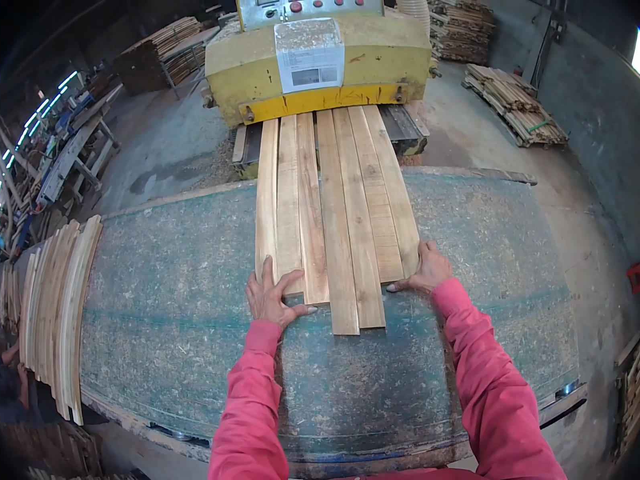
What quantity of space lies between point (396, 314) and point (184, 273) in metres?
0.533

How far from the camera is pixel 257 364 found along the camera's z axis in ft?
1.201

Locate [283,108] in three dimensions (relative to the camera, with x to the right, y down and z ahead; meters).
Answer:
(-0.134, -0.463, 0.770)

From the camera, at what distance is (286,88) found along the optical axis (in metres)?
0.708

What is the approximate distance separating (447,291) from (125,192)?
122.54 inches

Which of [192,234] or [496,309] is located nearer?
[496,309]

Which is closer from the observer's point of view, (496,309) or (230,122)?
(496,309)

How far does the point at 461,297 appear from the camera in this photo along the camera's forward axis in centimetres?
38.2

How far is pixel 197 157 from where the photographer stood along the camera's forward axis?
81.76 inches

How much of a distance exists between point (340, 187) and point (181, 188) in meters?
1.774

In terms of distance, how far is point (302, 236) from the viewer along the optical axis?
1.852ft

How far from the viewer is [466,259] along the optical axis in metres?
0.530

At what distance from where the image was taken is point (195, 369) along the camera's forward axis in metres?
0.460

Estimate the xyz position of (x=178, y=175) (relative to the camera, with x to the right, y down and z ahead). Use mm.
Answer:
(-1351, -625, 2004)

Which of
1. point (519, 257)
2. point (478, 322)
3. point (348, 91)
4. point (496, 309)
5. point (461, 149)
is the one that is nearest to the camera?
point (478, 322)

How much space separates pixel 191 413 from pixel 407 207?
2.385 ft

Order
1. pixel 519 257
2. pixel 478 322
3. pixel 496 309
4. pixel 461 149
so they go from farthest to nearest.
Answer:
pixel 461 149
pixel 519 257
pixel 496 309
pixel 478 322

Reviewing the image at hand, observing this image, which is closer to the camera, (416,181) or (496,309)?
(496,309)

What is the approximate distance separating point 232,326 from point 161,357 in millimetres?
232

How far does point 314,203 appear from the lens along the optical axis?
1.991ft

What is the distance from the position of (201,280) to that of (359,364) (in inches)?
16.75

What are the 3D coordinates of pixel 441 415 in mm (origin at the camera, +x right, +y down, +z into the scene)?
(248, 364, 367)

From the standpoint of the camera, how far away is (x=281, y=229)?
581mm
